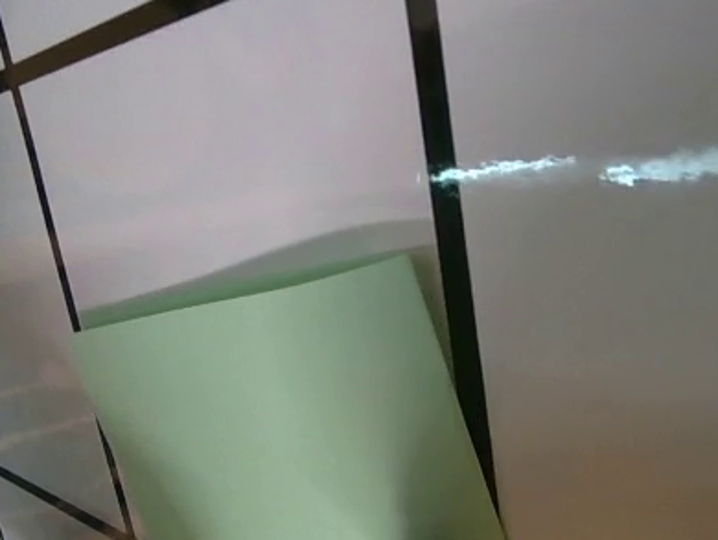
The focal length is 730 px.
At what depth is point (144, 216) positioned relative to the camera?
4.75 inches

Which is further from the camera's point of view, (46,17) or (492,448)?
(46,17)

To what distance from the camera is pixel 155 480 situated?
0.142 m

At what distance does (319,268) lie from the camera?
9.3 centimetres

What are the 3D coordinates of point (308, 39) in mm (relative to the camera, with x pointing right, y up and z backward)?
(-6, 26, -85)

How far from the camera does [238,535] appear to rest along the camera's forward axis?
125 millimetres

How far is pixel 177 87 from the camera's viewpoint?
0.106 metres

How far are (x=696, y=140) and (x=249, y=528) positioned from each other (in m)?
0.095

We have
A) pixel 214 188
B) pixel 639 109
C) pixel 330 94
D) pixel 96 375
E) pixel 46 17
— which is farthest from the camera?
pixel 96 375

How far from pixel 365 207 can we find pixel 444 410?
2.5 centimetres

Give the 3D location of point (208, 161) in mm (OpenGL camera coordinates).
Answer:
(-21, 15, -105)

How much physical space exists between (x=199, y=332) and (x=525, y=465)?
0.192 ft

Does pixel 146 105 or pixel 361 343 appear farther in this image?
pixel 146 105

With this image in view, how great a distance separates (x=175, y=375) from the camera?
0.124 meters

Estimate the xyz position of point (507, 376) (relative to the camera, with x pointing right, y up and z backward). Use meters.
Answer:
(0.016, -0.011, -0.076)

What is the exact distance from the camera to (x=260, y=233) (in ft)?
0.328

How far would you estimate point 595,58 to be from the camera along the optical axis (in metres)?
0.062

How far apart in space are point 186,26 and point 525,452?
0.070 meters

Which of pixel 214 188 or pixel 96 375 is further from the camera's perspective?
pixel 96 375

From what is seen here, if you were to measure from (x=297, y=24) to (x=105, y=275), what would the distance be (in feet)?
0.228

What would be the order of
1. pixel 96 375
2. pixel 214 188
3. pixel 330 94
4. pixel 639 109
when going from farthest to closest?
pixel 96 375
pixel 214 188
pixel 330 94
pixel 639 109

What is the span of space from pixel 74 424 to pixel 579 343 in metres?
0.131

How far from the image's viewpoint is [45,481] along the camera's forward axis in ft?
0.626
